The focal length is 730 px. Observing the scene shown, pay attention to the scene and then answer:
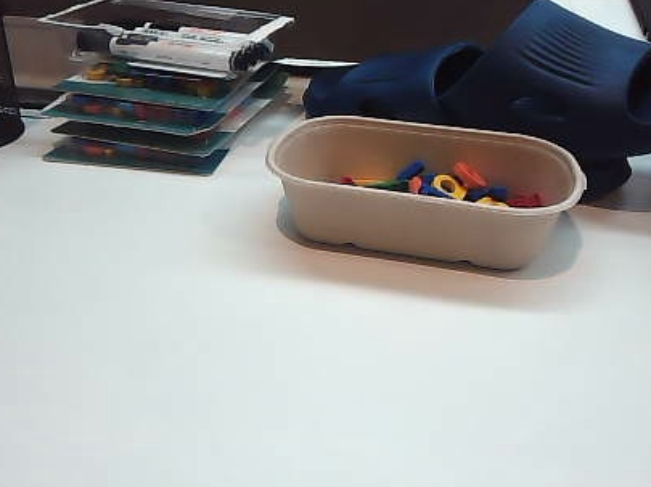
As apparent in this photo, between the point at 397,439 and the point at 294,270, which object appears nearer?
the point at 397,439

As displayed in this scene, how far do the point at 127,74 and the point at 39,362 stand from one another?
0.293m

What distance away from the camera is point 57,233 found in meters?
0.461

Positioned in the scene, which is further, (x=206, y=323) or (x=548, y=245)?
(x=548, y=245)

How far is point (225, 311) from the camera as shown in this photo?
0.391 metres

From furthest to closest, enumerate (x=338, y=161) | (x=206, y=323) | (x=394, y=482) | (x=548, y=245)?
(x=338, y=161) → (x=548, y=245) → (x=206, y=323) → (x=394, y=482)

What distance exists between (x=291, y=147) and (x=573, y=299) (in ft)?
0.657

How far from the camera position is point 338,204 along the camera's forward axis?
422mm

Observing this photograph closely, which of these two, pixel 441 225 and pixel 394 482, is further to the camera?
pixel 441 225

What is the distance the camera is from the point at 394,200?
40.6 cm

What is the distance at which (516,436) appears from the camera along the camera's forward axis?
315 millimetres

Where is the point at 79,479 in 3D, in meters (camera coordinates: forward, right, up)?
(0.293, -0.096, -0.092)

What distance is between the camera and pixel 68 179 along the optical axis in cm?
52.7

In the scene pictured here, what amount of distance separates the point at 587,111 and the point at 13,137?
433mm

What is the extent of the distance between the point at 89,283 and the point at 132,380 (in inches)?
3.57

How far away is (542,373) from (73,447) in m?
0.214

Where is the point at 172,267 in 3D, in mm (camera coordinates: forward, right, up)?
(427, -88, -14)

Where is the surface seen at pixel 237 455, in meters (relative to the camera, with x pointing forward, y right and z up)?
(0.305, -0.036, -0.087)

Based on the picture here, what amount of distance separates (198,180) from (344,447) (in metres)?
0.273

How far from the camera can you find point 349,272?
426 millimetres

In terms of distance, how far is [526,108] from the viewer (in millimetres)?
491

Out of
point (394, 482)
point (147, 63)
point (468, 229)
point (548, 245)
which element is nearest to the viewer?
point (394, 482)

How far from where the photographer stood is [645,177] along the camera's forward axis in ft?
1.795
